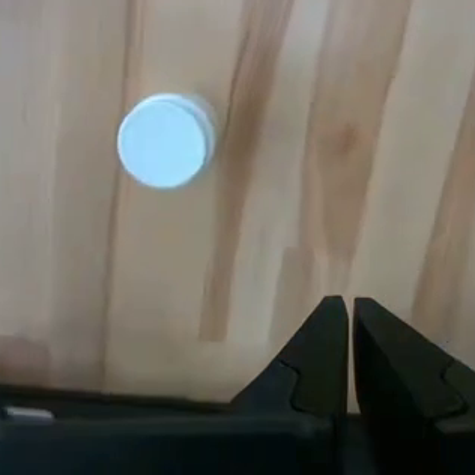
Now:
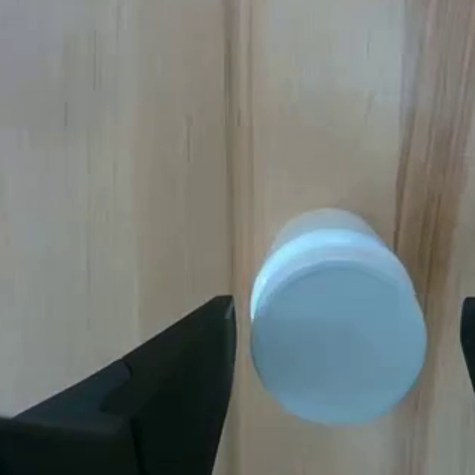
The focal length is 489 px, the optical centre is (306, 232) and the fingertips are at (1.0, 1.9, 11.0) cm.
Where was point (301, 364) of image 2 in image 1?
[139, 154]
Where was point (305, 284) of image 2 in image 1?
[146, 118]
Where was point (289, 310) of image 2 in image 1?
[136, 129]
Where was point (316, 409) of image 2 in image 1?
[146, 180]
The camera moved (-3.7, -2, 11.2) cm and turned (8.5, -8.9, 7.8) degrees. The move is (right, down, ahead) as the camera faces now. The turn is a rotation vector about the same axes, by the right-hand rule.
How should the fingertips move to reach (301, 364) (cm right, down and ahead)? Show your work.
In image 1: (139, 154)
Lens distortion: small
With the camera's turn undone = (139, 154) rotated by (-8.5, 8.9, -7.8) degrees = (218, 246)
Parallax in y = 246 − 364 = -118 px
Pixels from centre = 246 − 232 = 14 px
Depth = (focal length × move down − pixels from centre × move ahead) ÷ parallax = (489 × (-2) − 14 × 11.2) ÷ (-118) = (-978 − 156.8) ÷ (-118) = -1134.8 ÷ (-118) = 9.6 cm
Right of the camera = (x − centre x) × depth ÷ focal length = (301 − 306) × 9.6 ÷ 489 = -0.1 cm
Down from the camera = (y − centre y) × depth ÷ focal length = (364 − 232) × 9.6 ÷ 489 = 2.6 cm
Offset = (right, down, depth) − fingertips = (-0.1, 2.6, 9.6) − (1.0, 1.9, 11.0) = (-1.1, 0.7, -1.4) cm
Between the fingers? yes
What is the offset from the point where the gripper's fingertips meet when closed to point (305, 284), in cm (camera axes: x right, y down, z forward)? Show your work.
In image 1: (146, 118)
Lens distortion: small
With the camera's turn undone = (146, 118) rotated by (-8.5, 8.9, -7.8) degrees = (221, 212)
Parallax in x = 221 − 305 = -84 px
Pixels from centre = 221 − 306 = -85 px
Depth = (focal length × move right − pixels from centre × move ahead) ÷ parallax = (489 × (-3.7) − (-85) × 11.2) ÷ (-84) = (-1809.3 − (-952)) ÷ (-84) = -857.3 ÷ (-84) = 10.2 cm
Right of the camera = (x − centre x) × depth ÷ focal length = (305 − 306) × 10.2 ÷ 489 = 0.0 cm
Down from the camera = (y − centre y) × depth ÷ focal length = (284 − 232) × 10.2 ÷ 489 = 1.1 cm
Offset = (right, down, depth) − fingertips = (0.0, 1.1, 10.2) − (1.0, 1.9, 11.0) = (-1.0, -0.8, -0.8) cm
Between the fingers? maybe
